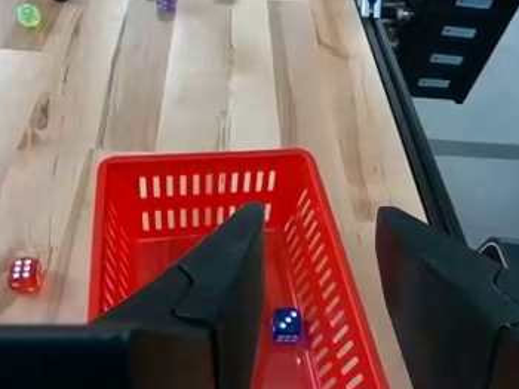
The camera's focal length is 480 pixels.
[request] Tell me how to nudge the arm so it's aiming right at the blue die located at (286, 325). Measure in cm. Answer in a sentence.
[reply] You point straight at the blue die located at (286, 325) after moving 0.5 centimeters to the left and 11.2 centimeters down.
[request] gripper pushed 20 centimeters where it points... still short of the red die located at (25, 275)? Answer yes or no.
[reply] No
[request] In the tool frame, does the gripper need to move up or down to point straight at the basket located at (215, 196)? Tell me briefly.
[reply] The gripper should go down.
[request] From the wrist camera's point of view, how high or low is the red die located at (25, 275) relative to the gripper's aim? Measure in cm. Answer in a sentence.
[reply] In the end effector's frame, the red die located at (25, 275)'s up/down displacement from the approach line is 8.9 centimeters down.
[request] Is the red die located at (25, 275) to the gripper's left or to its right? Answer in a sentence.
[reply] Horizontally, the red die located at (25, 275) is offset from the gripper to the left.
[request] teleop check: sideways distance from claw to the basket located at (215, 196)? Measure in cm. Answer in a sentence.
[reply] Laterally, the basket lies away from the gripper tips by 4.5 centimeters to the left.
